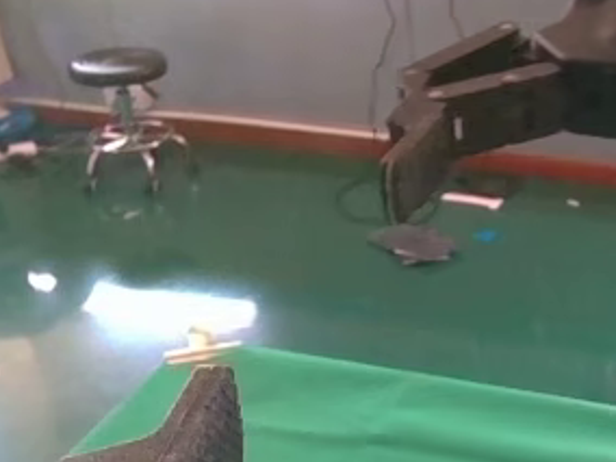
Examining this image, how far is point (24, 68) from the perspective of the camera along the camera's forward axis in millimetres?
4392

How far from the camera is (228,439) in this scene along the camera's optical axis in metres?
0.150

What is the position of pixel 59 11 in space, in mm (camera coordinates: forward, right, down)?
(4223, -977, -875)

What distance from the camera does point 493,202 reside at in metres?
3.409

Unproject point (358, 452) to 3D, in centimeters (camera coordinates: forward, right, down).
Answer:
(83.5, 4.5, 19.7)

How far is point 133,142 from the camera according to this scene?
13.001ft

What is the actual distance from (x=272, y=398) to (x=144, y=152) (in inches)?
121.65

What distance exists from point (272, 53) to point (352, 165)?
54.0 centimetres

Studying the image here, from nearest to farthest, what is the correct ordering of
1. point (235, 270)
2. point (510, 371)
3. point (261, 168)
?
point (510, 371), point (235, 270), point (261, 168)

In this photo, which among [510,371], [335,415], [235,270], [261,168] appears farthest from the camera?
[261,168]

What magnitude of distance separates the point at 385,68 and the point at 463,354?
156.7cm

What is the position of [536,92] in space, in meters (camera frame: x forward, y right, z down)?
(0.334, 0.081, -0.049)

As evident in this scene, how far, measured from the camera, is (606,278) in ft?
9.193

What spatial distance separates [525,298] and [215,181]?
1478 mm

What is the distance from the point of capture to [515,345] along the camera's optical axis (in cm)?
250.2

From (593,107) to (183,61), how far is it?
3.837 m

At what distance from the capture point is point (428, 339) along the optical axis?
257.8cm

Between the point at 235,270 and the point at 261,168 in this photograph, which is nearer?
the point at 235,270

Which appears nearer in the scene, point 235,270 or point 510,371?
point 510,371

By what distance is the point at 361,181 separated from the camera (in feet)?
12.014

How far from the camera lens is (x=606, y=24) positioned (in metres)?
0.341

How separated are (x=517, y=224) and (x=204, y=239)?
3.459 ft
